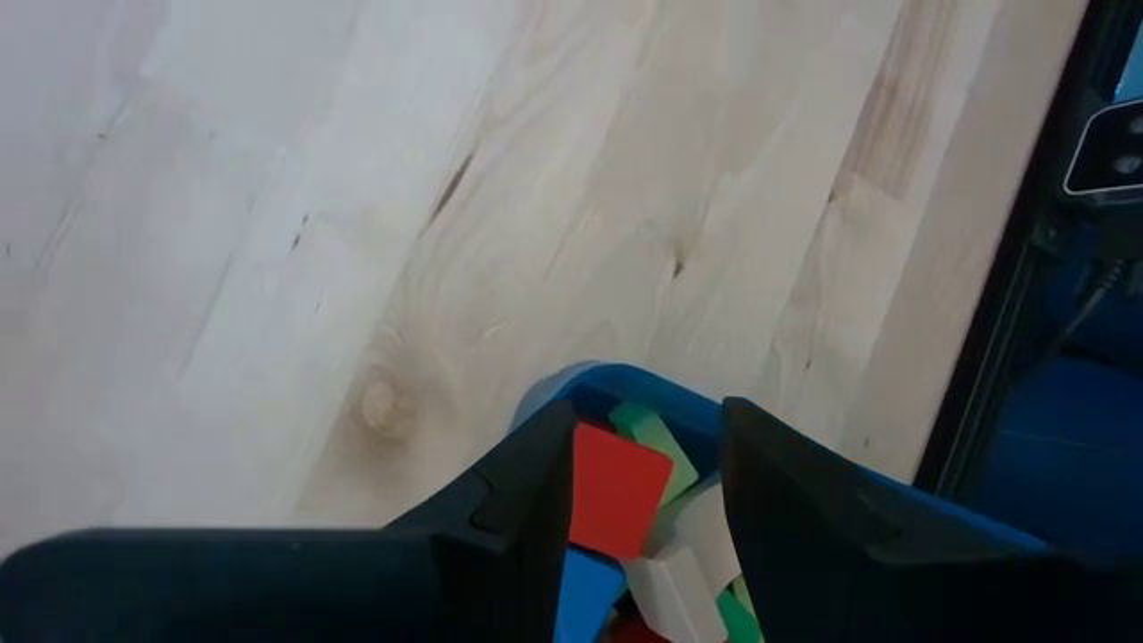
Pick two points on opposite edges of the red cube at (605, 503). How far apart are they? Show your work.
Actual size: about 3.0 cm
Opposite edges: (589, 549), (627, 440)
Size in pixels = sqrt((627 - 589)^2 + (549 - 440)^2) = 115 px
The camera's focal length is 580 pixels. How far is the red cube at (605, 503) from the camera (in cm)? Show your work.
Depth = focal length * actual size / size in pixels = 580 * 3.0 / 115 = 15.1 cm
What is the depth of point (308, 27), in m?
0.19
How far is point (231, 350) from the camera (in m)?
0.18
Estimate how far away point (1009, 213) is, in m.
0.27
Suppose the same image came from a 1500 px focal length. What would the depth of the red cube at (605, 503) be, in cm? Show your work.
Depth = focal length * actual size / size in pixels = 1500 * 3.0 / 115 = 39.1 cm
